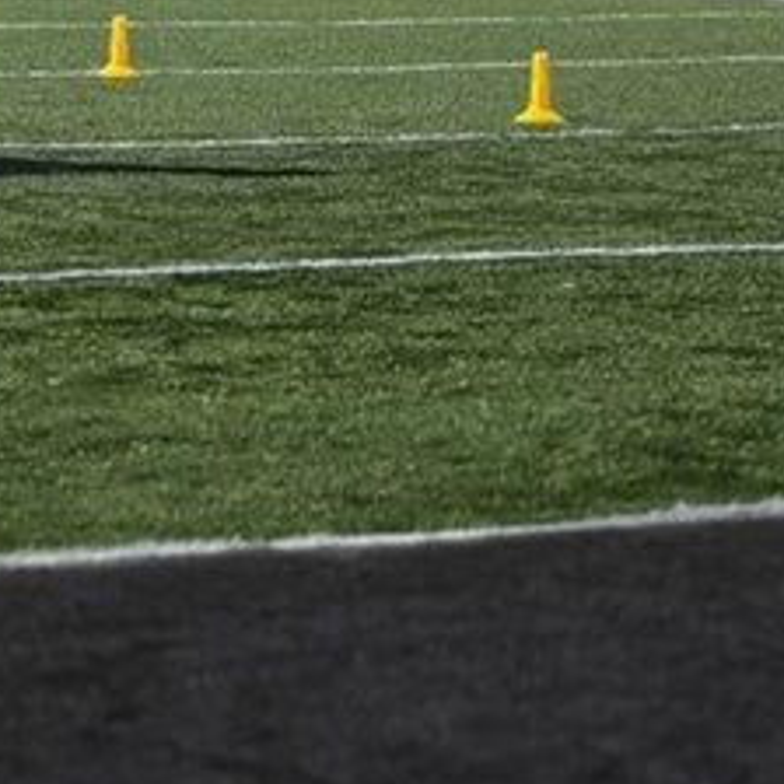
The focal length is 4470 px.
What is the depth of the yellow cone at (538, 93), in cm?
1837.5
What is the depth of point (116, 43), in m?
21.094
